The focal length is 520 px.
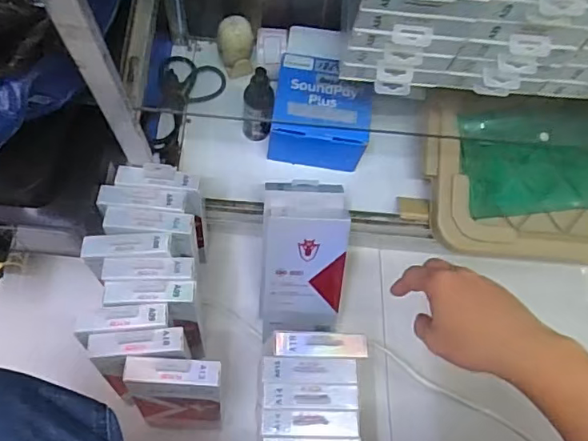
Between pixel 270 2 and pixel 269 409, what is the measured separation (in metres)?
0.563

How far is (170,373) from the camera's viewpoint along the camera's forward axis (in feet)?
1.792

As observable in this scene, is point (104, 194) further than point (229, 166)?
No

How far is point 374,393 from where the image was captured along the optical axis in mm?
751

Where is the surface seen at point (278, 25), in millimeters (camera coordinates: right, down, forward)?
(-25, -291, 772)

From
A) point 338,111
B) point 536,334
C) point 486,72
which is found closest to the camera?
point 536,334

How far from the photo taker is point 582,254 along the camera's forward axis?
743 millimetres

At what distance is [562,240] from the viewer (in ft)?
2.429

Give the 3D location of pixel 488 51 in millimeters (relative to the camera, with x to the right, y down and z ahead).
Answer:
(177, -155, 492)

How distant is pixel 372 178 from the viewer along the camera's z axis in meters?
0.771

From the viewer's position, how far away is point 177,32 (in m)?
0.775

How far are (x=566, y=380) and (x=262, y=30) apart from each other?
0.581m

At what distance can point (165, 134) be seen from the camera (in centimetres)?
77.3

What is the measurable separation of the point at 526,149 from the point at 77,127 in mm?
580

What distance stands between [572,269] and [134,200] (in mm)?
659

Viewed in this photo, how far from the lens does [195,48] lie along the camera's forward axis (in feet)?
2.685

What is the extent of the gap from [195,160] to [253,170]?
8.8 centimetres

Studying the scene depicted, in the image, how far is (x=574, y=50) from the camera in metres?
0.493

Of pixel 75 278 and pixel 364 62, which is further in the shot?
pixel 75 278

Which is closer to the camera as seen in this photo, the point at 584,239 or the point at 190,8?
the point at 584,239

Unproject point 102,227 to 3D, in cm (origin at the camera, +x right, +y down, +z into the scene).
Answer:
(-22.7, 0.8, 59.9)

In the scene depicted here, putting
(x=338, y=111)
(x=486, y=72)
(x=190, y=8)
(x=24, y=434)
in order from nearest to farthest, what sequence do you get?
(x=24, y=434) < (x=486, y=72) < (x=338, y=111) < (x=190, y=8)

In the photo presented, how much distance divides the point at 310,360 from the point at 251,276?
0.764ft
